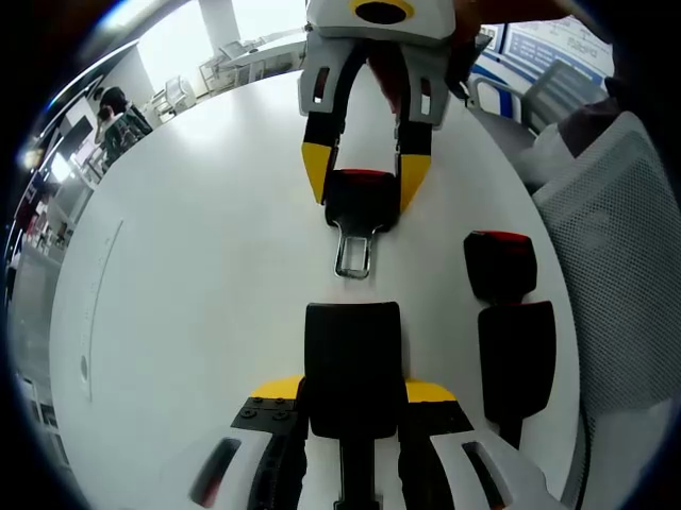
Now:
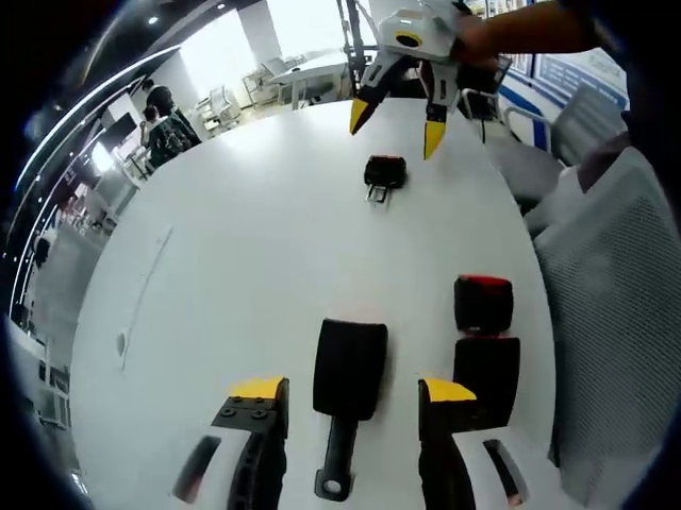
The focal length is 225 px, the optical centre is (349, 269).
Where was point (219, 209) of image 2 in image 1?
[171, 190]
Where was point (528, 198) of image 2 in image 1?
hidden
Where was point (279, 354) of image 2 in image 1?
[254, 357]
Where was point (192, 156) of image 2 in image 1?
[142, 146]
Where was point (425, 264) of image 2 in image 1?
[424, 222]
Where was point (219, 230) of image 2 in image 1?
[171, 212]
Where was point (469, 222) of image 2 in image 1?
[464, 176]
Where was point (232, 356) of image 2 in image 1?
[197, 366]
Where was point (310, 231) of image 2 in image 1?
[276, 196]
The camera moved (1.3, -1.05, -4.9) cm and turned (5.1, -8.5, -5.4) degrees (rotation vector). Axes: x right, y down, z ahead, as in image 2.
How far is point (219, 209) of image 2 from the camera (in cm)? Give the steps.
Match in image 1: (171, 190)
Lens distortion: too large to triangulate
Estimated depth ≈ 31.4 cm
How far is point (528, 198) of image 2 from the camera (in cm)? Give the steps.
Match in image 1: hidden, so can't triangulate
Estimated depth ≈ 56.3 cm
